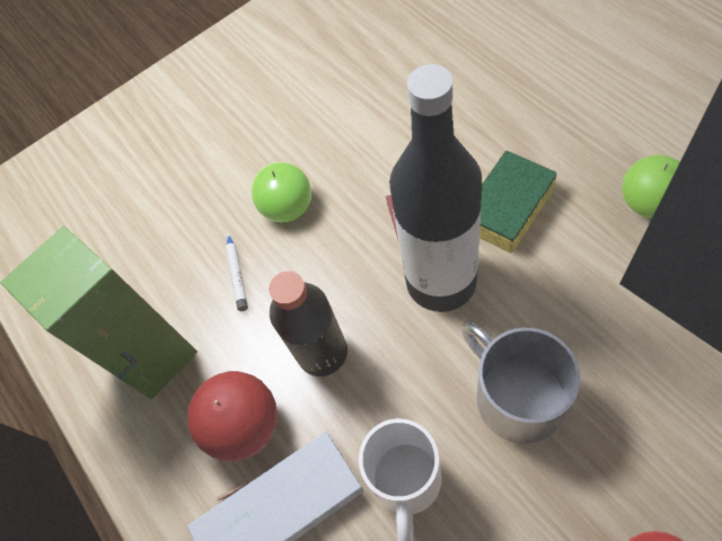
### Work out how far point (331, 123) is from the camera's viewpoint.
81.7 cm

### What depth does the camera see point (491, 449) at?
61.3 cm

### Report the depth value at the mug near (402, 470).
61.1 cm

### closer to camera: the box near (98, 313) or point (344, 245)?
the box near (98, 313)

